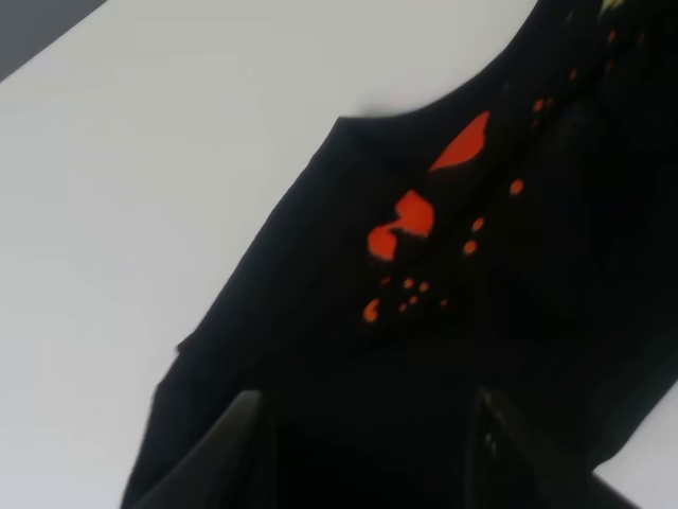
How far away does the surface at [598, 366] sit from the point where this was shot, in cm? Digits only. 24.6
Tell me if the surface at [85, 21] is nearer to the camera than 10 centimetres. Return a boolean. false
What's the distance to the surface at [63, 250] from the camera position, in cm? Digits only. 28.0
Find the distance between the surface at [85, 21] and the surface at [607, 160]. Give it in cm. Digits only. 24.0
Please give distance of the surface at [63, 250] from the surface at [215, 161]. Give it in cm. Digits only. 7.6
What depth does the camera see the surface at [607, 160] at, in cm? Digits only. 26.0
